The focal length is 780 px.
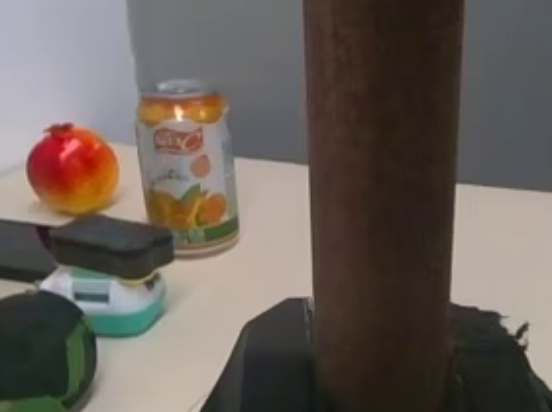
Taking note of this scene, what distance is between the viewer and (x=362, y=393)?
2.75 inches

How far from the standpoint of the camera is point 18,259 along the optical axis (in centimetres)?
51.9

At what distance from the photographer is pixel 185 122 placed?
0.50 metres

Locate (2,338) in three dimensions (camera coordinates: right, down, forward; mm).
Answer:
(-118, 58, 335)

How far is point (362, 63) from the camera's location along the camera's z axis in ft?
0.21

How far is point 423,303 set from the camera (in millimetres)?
67

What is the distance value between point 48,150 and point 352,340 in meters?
0.57

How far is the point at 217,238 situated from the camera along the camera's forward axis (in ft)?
1.69

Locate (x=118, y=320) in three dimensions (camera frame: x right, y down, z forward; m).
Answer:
(-0.083, 0.061, 0.412)

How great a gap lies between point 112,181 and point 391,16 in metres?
0.58

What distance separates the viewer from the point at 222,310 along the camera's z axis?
0.45 metres

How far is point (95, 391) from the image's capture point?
37.1 cm

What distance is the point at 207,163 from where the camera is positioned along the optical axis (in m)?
0.51

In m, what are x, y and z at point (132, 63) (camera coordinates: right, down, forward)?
(-0.180, -0.178, 0.991)

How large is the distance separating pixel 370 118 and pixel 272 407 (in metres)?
0.03
